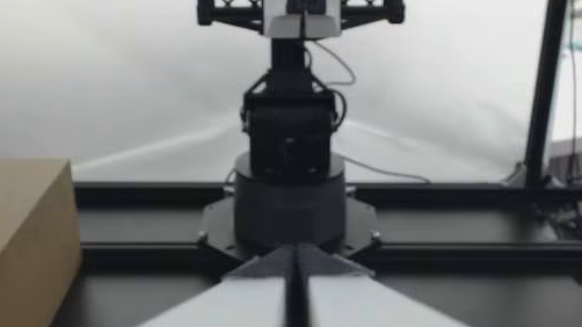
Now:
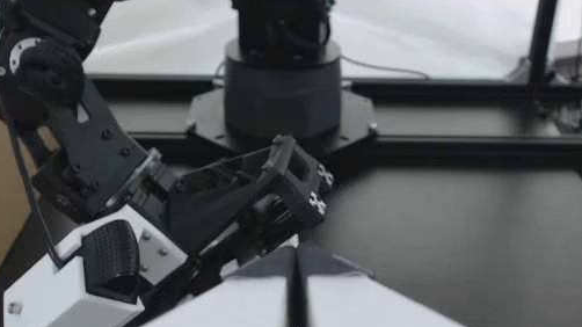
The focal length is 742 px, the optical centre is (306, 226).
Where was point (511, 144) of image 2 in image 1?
[511, 250]
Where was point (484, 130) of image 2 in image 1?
[483, 235]
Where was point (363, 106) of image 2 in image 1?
[366, 213]
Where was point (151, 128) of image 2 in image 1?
[163, 238]
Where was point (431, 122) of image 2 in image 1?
[433, 227]
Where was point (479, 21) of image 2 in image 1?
[476, 126]
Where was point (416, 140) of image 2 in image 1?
[419, 248]
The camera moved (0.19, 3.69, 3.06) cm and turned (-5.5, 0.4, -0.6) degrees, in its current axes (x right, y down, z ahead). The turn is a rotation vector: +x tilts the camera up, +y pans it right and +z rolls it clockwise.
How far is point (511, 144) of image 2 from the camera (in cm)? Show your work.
Same point in image 1: (511, 250)
Lens distortion: small
Corrected for the turn = (511, 250) rotated by (5.5, -0.4, 0.6) degrees = (506, 181)
Disparity in y = 181 - 144 = 37 px
Pixels from centre = 181 - 226 = -45 px
Depth = (focal length * move down - pixels from centre * move ahead) / disparity = (742 * 3.69 - (-45) * 3.06) / 37 = (2737.98 - (-137.7)) / 37 = 2875.68 / 37 = 77.7 cm
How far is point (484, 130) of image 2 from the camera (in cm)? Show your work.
Same point in image 1: (483, 235)
Lens distortion: small
Corrected for the turn = (483, 235) rotated by (5.5, -0.4, 0.6) degrees = (478, 166)
Disparity in y = 166 - 130 = 36 px
Pixels from centre = 166 - 226 = -60 px
Depth = (focal length * move down - pixels from centre * move ahead) / disparity = (742 * 3.69 - (-60) * 3.06) / 36 = (2737.98 - (-183.6)) / 36 = 2921.58 / 36 = 81.2 cm
